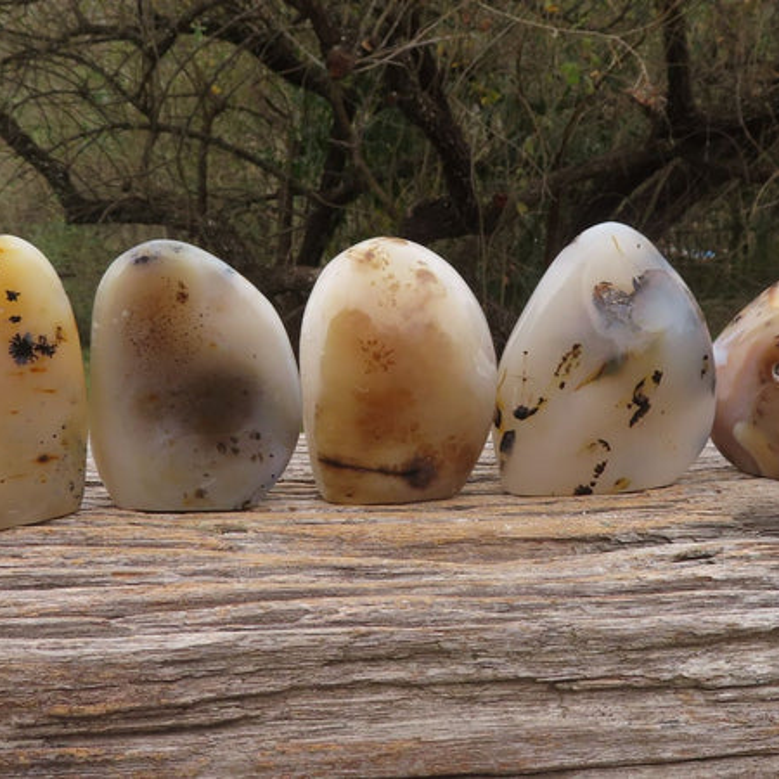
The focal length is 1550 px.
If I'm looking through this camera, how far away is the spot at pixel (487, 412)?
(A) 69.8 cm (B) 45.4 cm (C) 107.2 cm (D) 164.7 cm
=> B
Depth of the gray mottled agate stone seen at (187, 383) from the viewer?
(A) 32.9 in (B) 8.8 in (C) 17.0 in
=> C
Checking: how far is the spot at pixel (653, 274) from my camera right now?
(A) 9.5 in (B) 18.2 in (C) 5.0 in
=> B
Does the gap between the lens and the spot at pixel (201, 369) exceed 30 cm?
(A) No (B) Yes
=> B
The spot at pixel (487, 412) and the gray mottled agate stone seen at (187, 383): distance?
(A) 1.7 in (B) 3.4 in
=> B
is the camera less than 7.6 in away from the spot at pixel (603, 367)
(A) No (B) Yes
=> A
